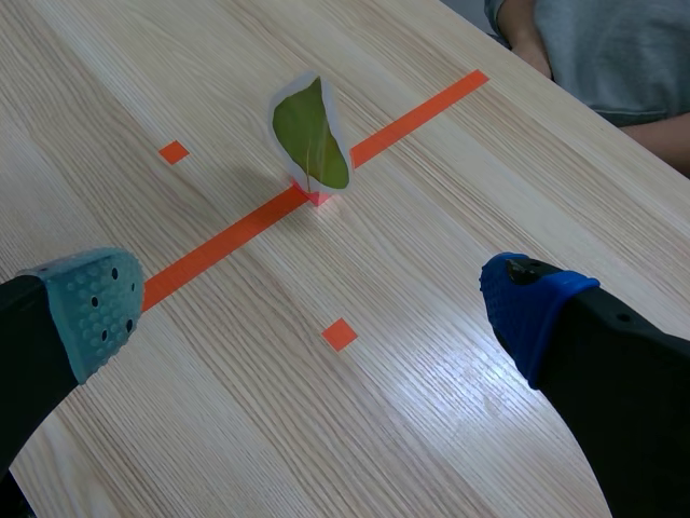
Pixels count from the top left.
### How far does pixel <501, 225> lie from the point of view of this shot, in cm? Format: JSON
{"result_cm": 38.4}

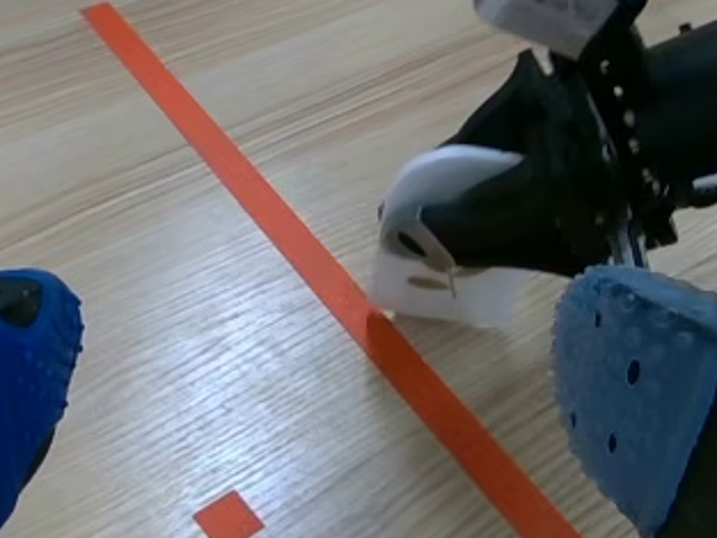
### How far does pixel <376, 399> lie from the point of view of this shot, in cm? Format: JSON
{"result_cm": 38.5}

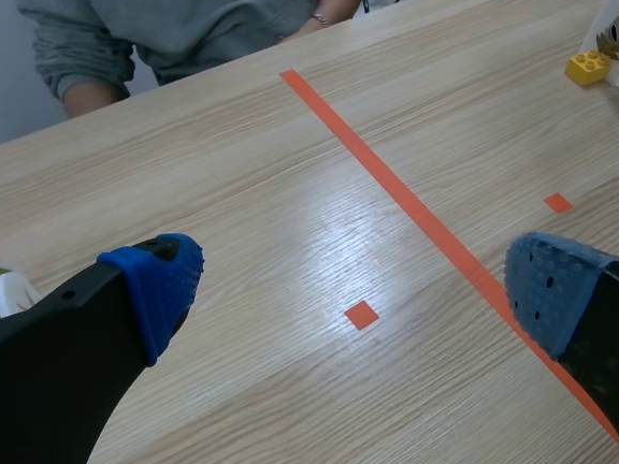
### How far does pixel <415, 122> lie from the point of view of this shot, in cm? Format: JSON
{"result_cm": 46.4}

